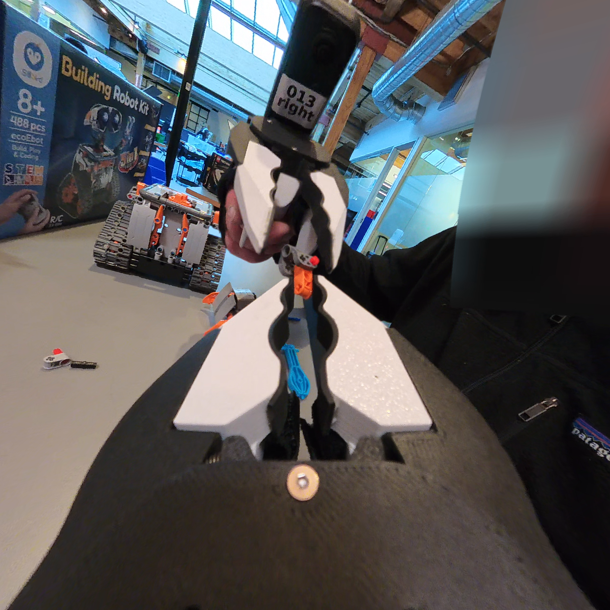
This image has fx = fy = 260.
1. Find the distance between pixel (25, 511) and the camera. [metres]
0.130 metres.
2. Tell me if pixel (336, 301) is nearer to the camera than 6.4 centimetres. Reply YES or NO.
NO.
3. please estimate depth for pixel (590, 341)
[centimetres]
22.3 centimetres.
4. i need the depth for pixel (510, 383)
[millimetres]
246 millimetres.
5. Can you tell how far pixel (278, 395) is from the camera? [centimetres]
7.0 centimetres.
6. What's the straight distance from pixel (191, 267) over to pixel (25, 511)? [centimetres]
28.7 centimetres.
